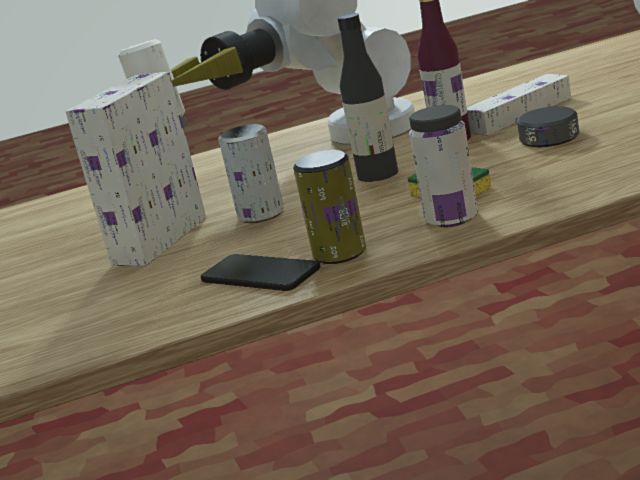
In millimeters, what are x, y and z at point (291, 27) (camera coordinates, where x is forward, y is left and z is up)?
(1566, 43, 318)

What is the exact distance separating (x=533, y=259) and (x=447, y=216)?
5.579 feet

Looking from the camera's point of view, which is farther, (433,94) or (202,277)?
(433,94)

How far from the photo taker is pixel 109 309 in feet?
4.079

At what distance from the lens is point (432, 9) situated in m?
1.505

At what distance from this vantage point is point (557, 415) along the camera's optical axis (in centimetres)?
217.2

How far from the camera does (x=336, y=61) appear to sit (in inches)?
64.05

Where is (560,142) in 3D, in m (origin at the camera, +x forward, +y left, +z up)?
(1.463, -0.336, 0.136)

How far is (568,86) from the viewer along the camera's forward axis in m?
1.655

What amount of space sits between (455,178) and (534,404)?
1113 mm

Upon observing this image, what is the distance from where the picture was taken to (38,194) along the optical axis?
14.786 ft

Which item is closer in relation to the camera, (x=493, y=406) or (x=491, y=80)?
(x=491, y=80)

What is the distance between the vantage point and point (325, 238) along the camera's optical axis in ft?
4.000

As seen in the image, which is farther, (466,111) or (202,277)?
(466,111)

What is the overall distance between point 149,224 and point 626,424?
3.866 ft

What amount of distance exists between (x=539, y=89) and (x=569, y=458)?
78.7 cm

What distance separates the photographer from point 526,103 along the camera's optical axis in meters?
1.607
